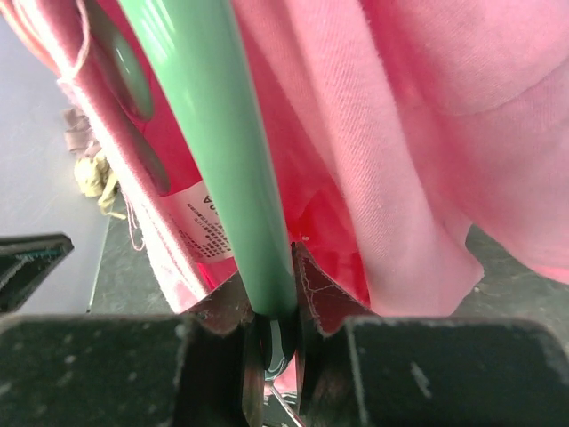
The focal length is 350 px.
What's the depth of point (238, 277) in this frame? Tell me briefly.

Measured from the camera, point (238, 277) is 10.5 cm away.

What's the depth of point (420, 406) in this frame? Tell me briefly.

Measured from the camera, point (420, 406) is 2.9 cm away.

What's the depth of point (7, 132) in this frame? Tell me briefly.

Measured from the camera, point (7, 132) is 76.6 cm away.

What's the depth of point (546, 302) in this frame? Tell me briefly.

Measured from the camera, point (546, 302) is 36.5 cm away.

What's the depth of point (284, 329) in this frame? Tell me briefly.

Measured from the camera, point (284, 329) is 9.6 cm away.

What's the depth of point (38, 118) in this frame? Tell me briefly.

Measured from the camera, point (38, 118) is 82.0 cm away.

